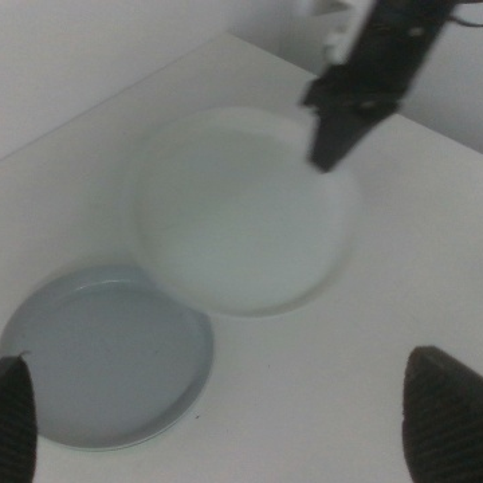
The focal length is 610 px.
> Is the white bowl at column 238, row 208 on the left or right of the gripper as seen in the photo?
Right
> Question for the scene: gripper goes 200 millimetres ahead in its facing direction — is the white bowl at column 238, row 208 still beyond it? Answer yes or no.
Yes
